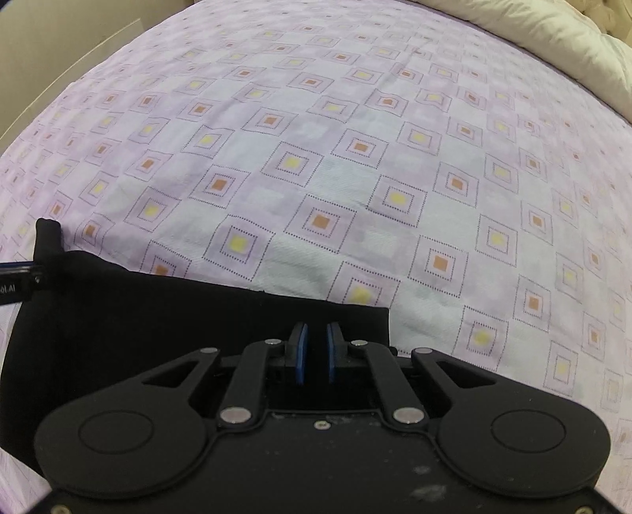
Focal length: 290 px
Operator: i need the depth for the surface at x=462, y=228
a) 7.8 in b) 3.6 in
Robot: a) 7.8 in
Operator: How far away from the viewer does the surface at x=358, y=296 sit?
a) 15.3 in b) 7.0 in
Robot: b) 7.0 in
Operator: the surface at x=363, y=53 vs the surface at x=390, y=392, which is further away
a) the surface at x=363, y=53 b) the surface at x=390, y=392
Robot: a) the surface at x=363, y=53
Operator: Tell me how far into the scene the surface at x=122, y=228 sits, measured from the camera.
a) 10.4 in b) 7.5 in
Robot: b) 7.5 in
Operator: From this vantage point, how far off is the surface at x=422, y=460?
a) 0.8 in b) 7.4 in c) 3.5 in d) 1.7 in
Robot: d) 1.7 in
